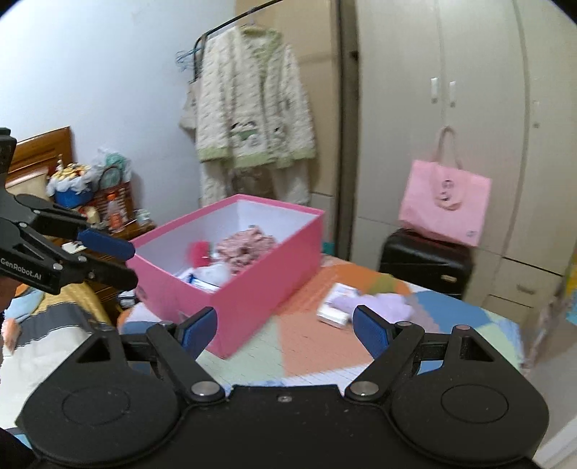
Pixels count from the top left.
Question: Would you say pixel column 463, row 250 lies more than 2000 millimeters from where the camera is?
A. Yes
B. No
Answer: B

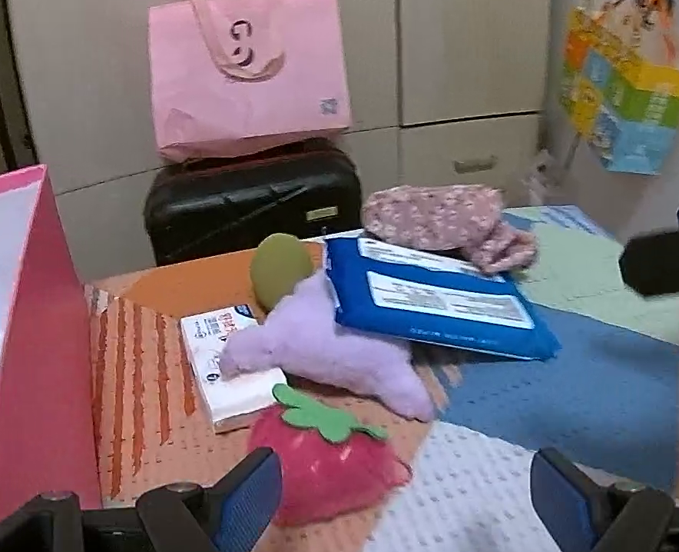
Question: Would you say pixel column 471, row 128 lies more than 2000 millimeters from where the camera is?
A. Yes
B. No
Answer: B

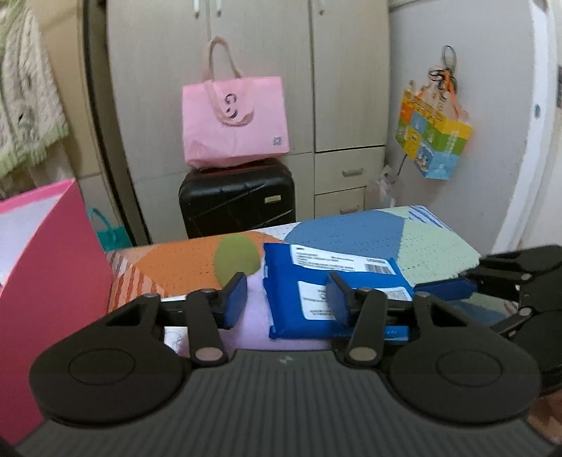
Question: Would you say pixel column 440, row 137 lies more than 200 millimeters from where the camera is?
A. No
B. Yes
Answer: B

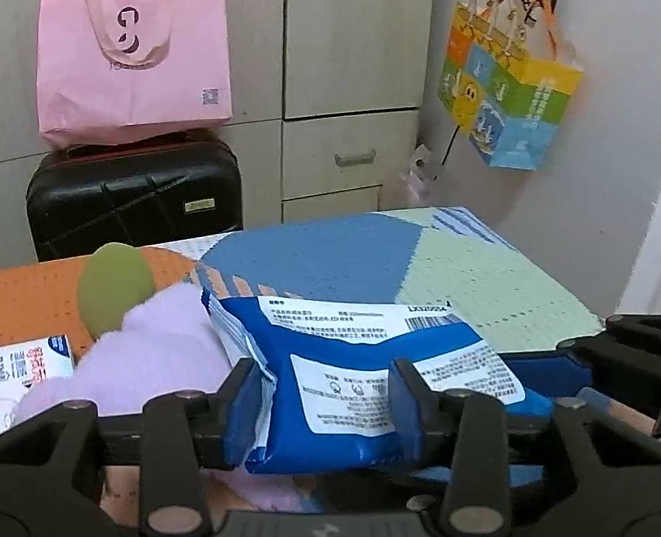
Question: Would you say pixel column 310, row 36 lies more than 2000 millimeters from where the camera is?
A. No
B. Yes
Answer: A

